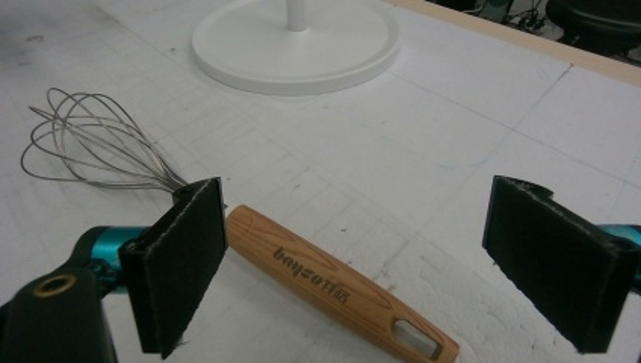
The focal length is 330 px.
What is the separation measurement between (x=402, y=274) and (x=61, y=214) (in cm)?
19.6

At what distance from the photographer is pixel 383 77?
28.2 centimetres

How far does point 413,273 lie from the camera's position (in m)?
0.159

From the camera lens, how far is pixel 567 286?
71 mm

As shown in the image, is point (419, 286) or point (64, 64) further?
point (64, 64)

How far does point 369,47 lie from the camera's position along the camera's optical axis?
29.6cm

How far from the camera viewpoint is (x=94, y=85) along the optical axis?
285 millimetres

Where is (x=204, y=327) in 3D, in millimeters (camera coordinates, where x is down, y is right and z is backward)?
(64, -50, -144)

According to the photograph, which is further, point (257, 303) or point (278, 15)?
point (278, 15)

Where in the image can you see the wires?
[92, 147]

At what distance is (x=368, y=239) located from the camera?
173 mm

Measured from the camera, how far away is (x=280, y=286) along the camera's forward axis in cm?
15.6

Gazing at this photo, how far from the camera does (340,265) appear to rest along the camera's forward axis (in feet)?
0.481

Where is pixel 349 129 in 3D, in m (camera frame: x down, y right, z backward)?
(-0.038, 0.022, -0.236)

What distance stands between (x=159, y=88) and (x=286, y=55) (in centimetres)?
11.3

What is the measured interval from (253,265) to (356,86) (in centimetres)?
17.6

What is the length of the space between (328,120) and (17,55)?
0.328 metres

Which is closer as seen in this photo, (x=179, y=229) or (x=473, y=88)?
(x=179, y=229)
